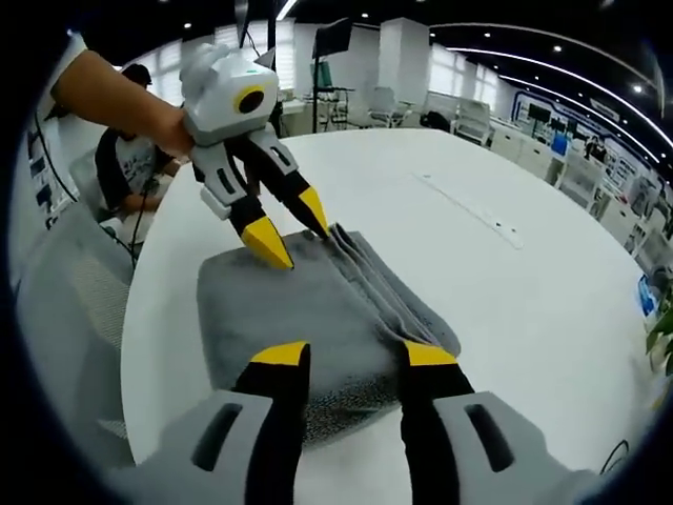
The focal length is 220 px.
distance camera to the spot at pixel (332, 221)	32.0 cm.
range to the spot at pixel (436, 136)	85.0 cm.
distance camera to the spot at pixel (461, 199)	39.1 cm.
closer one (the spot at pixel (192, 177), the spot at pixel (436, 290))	The spot at pixel (436, 290).
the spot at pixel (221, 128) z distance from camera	13.9 cm.
